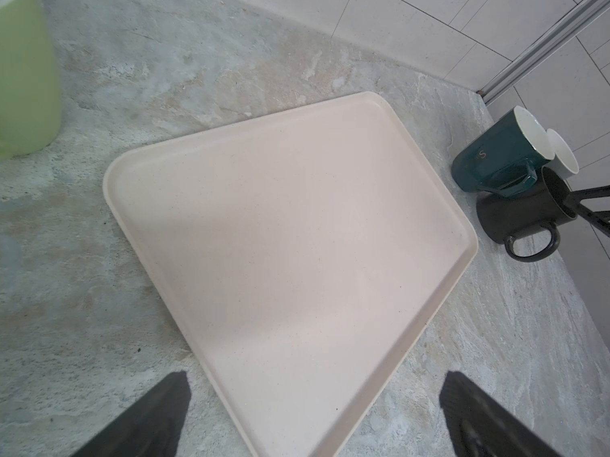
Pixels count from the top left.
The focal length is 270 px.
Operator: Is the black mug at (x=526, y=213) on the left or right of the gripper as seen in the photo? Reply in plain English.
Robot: Relative to the gripper, the black mug at (x=526, y=213) is on the right.
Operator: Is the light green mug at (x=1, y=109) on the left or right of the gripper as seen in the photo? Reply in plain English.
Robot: Relative to the gripper, the light green mug at (x=1, y=109) is on the left.
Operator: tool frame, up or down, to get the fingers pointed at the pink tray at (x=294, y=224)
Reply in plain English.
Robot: In the gripper's frame, pointing straight at the pink tray at (x=294, y=224) requires the gripper to move down.
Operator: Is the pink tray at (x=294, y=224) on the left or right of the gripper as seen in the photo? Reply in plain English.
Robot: Relative to the gripper, the pink tray at (x=294, y=224) is on the left.
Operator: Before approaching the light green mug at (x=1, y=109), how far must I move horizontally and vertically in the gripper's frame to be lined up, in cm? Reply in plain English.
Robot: The in-plane displacement from the gripper axis to the light green mug at (x=1, y=109) amounts to 17.3 cm to the left and 7.7 cm up.
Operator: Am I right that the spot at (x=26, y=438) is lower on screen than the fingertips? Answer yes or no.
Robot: Yes.
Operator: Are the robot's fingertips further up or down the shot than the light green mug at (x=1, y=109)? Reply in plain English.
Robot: The robot's fingertips are further down in the shot.
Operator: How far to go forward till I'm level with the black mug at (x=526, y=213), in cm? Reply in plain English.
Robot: Along where the gripper points, the separation between its tips and the black mug at (x=526, y=213) is 29.2 cm.
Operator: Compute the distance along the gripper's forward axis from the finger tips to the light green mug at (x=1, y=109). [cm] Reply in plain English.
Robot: Measured along the approach axis, the fingertips are short of the light green mug at (x=1, y=109) by 10.4 cm.
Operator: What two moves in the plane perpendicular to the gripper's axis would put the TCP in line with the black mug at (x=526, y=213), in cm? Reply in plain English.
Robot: The sideways and vertical offset from the gripper's axis to the black mug at (x=526, y=213) is 30.9 cm to the right and 6.5 cm down.
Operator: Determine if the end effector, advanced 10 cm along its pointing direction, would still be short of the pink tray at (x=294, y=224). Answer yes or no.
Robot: Yes
